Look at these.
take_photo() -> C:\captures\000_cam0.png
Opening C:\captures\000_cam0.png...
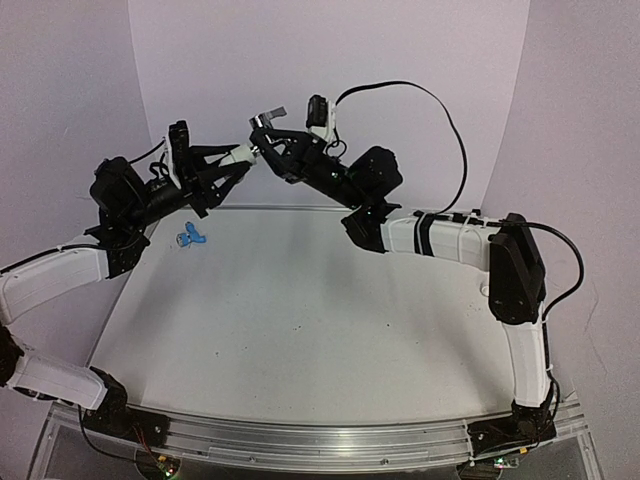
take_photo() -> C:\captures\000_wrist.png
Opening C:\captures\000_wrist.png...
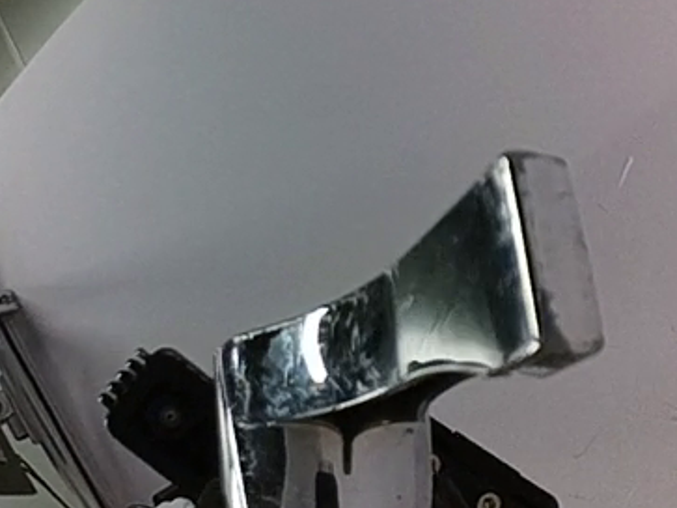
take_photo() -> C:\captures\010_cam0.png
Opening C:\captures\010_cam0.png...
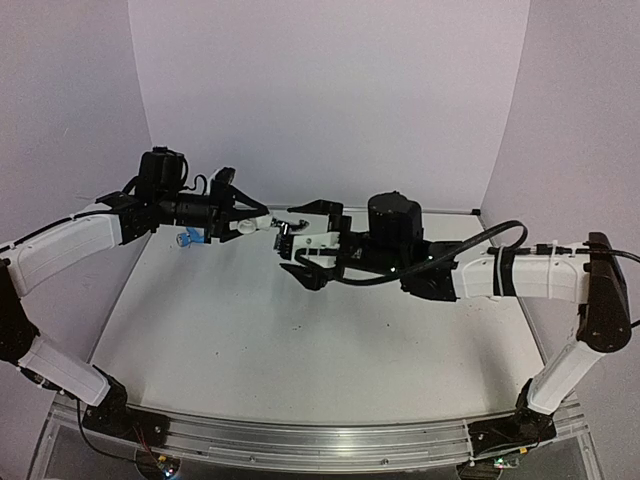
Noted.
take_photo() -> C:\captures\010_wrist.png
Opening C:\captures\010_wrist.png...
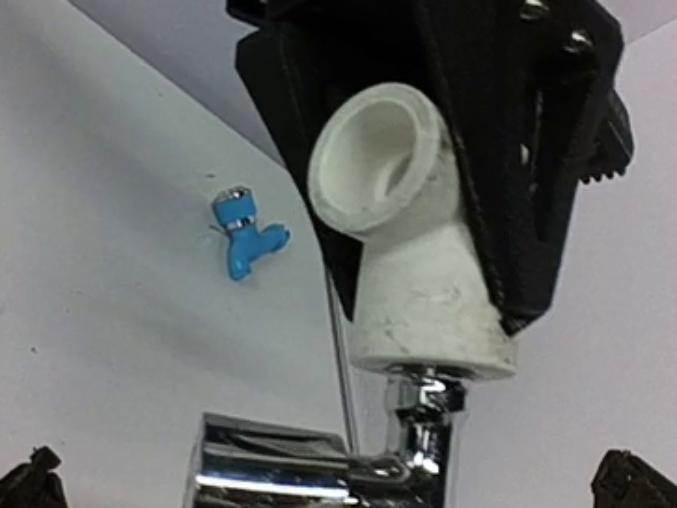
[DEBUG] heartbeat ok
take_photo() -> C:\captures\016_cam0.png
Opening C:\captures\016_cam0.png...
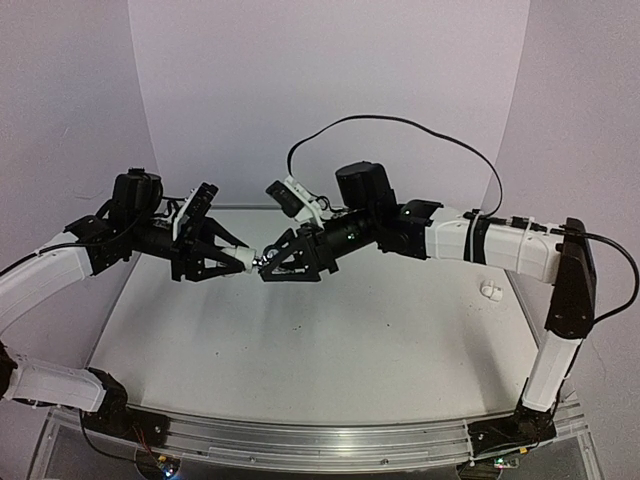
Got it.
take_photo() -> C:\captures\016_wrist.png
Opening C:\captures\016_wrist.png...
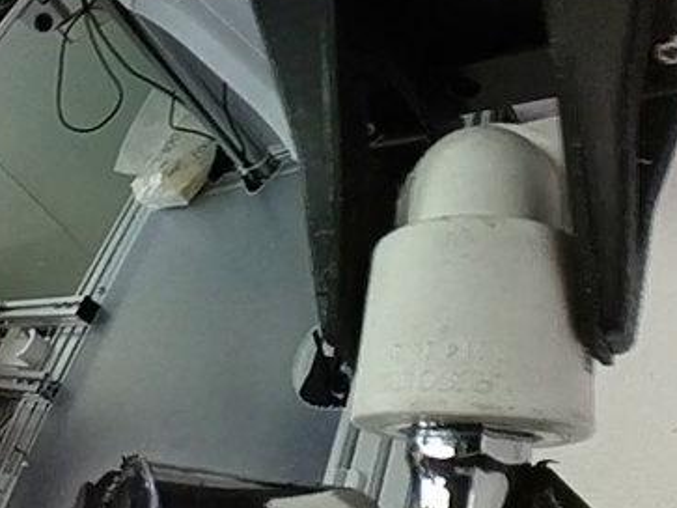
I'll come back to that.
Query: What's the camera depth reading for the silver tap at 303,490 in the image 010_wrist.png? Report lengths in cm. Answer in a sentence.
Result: The camera sees the silver tap at 303,490 in the image 010_wrist.png at a depth of 11.3 cm.
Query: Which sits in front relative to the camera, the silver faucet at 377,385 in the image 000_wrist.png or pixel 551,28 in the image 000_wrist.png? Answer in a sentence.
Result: Between the silver faucet at 377,385 in the image 000_wrist.png and pixel 551,28 in the image 000_wrist.png, the one more in the foreground is the silver faucet at 377,385 in the image 000_wrist.png.
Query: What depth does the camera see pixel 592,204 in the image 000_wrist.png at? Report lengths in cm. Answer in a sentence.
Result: In camera coordinates, pixel 592,204 in the image 000_wrist.png has a depth of 51.9 cm.
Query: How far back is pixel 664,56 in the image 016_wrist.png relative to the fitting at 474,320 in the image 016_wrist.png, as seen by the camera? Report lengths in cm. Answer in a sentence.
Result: With the fitting at 474,320 in the image 016_wrist.png set to zero depth, pixel 664,56 in the image 016_wrist.png sits at 2.8 cm.
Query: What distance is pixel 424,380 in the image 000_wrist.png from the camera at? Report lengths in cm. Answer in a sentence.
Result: The camera sees pixel 424,380 in the image 000_wrist.png at a depth of 6.6 cm.
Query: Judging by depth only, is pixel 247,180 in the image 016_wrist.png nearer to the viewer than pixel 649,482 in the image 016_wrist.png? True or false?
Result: false
